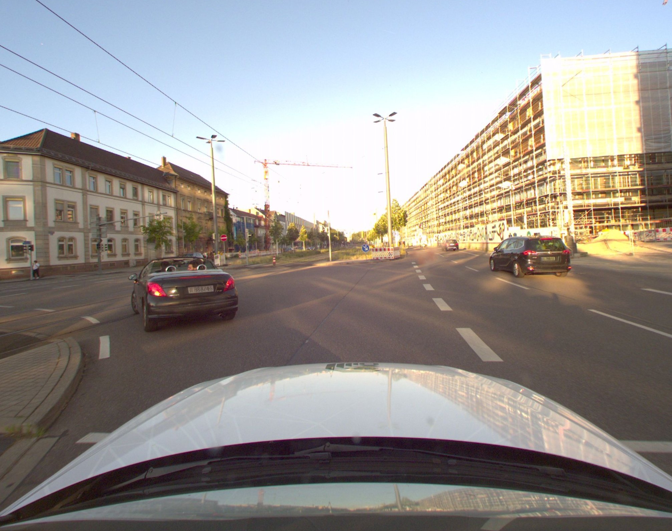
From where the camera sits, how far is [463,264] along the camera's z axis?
770 inches

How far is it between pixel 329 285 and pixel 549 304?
23.5 feet

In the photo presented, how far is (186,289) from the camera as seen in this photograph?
616 cm

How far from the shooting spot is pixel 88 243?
38357 mm

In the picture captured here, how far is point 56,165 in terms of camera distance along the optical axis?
112 feet

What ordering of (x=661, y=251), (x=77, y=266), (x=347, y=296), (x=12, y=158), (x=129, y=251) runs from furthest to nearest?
(x=129, y=251)
(x=77, y=266)
(x=12, y=158)
(x=661, y=251)
(x=347, y=296)

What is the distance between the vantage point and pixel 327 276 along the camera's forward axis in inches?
612

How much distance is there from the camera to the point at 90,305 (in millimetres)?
10404

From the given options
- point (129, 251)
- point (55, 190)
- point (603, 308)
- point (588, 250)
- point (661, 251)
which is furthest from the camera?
point (129, 251)

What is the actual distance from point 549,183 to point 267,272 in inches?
1366

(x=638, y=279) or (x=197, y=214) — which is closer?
(x=638, y=279)

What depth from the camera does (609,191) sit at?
37489mm

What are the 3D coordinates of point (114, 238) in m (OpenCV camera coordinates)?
(-28.09, -3.46, 42.29)

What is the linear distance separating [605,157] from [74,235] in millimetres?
61587

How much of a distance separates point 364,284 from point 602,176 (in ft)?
135

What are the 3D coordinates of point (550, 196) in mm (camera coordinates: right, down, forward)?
(24942, -7856, 36185)

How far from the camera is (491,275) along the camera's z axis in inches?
527

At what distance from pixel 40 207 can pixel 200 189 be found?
33304mm

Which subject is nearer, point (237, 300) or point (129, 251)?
point (237, 300)

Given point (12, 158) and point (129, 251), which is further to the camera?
point (129, 251)

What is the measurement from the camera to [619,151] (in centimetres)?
3480

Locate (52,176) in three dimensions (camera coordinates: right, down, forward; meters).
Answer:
(-28.90, -9.04, 33.71)

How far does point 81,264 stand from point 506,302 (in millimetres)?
43793
